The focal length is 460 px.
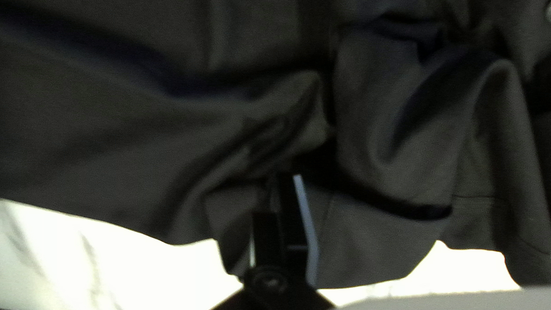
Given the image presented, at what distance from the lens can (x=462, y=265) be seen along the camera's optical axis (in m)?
0.29

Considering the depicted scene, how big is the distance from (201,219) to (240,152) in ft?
0.17

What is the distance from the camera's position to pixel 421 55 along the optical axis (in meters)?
0.22

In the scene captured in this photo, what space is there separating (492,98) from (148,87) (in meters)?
0.16

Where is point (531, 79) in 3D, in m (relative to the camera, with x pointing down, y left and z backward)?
(-0.031, -0.108, -0.214)

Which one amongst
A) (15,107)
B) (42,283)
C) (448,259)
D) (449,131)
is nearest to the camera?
(449,131)

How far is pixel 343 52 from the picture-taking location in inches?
8.31

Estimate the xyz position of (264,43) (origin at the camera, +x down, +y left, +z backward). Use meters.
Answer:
(-0.055, 0.006, -0.243)

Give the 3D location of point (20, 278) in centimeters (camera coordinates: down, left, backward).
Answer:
(9.0, 18.7, -33.0)

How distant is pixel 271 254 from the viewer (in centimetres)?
11.8

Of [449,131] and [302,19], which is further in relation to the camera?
[302,19]

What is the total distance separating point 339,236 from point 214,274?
0.12m

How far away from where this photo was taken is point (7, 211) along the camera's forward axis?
308mm

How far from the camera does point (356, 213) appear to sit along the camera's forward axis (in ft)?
0.73

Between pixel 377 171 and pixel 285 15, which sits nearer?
pixel 377 171

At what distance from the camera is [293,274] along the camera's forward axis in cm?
10.8

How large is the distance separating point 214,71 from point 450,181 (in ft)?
0.42

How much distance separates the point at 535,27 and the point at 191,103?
15.6 cm

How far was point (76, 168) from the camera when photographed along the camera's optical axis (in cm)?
27.8

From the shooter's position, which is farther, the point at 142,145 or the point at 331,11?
the point at 142,145

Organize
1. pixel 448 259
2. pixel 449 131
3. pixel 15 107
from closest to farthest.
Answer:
pixel 449 131 < pixel 15 107 < pixel 448 259

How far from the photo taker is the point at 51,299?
335 mm

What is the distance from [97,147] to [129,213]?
0.161ft
